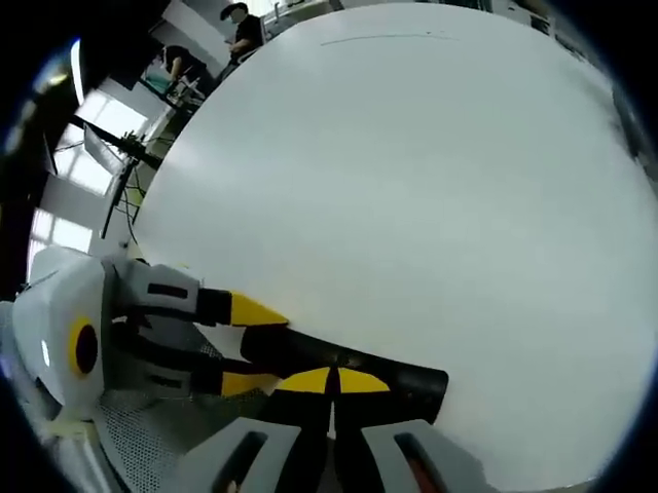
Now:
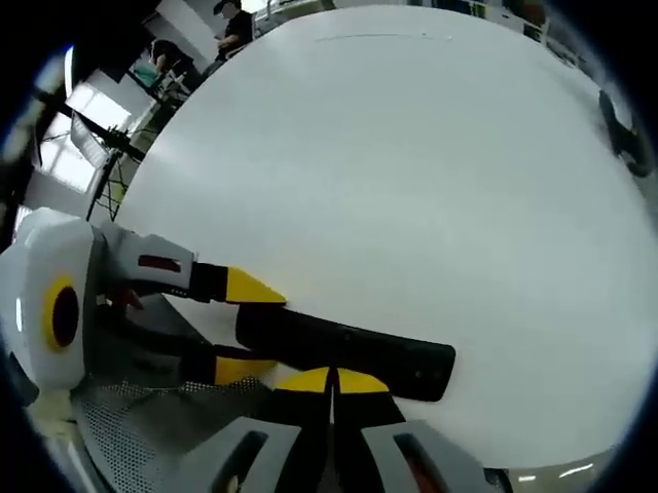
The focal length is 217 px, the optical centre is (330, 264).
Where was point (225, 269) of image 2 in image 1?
[229, 295]
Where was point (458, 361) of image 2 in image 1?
[450, 386]
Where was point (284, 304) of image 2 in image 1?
[286, 324]
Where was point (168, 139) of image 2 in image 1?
[180, 151]
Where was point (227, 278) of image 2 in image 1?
[231, 304]
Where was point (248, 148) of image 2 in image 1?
[254, 163]
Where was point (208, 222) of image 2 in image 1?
[218, 238]
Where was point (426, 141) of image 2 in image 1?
[429, 152]
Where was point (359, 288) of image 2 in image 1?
[357, 310]
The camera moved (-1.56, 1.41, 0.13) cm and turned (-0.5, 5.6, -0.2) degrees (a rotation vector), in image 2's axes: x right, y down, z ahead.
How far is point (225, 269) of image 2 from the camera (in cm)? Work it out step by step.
Match in image 1: (229, 295)
Lens distortion: too large to triangulate
Depth by eye: about 12.2 cm
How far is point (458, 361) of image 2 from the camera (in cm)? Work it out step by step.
Match in image 1: (450, 386)
Lens distortion: too large to triangulate
Depth by eye: about 11.2 cm
